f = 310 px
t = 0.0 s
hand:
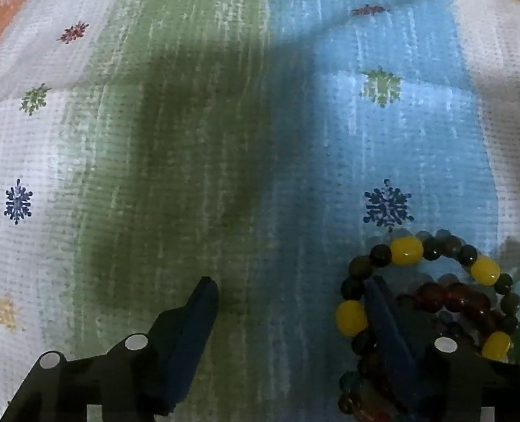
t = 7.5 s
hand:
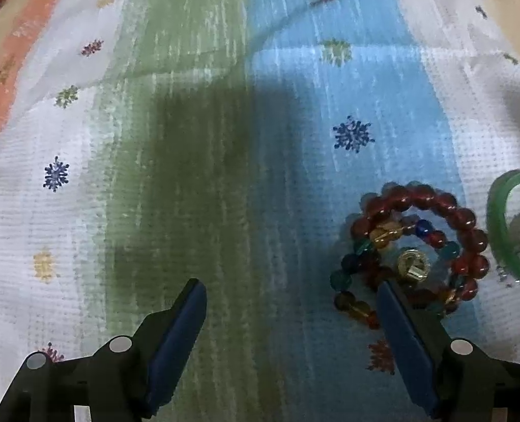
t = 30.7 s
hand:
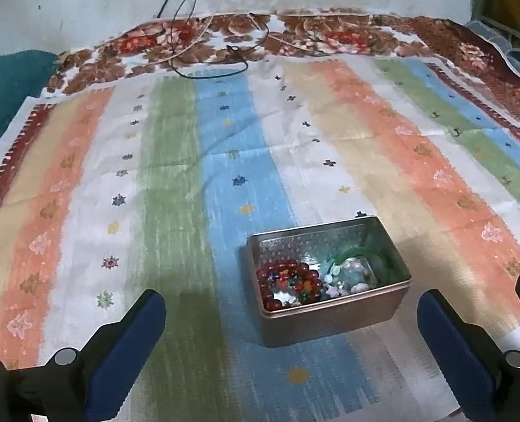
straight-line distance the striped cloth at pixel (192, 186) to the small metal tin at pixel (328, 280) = 0.239 m
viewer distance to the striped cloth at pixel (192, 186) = 0.452 m
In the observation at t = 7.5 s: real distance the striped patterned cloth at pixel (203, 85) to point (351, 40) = 0.099 m
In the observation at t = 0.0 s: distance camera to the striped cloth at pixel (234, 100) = 0.137 m
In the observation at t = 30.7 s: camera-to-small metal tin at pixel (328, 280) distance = 0.327 m
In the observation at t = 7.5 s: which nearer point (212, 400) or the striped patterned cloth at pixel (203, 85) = Point (212, 400)
